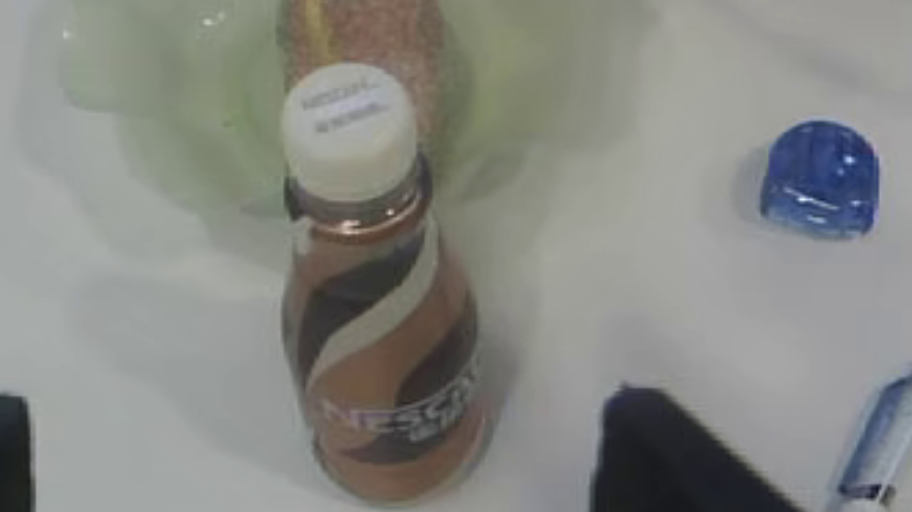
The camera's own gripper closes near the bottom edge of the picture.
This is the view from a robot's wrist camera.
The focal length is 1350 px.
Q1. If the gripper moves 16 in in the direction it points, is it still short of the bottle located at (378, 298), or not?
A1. No.

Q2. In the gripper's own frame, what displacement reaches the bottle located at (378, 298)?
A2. Right by 0.8 in; down by 3.6 in; forward by 8.1 in.

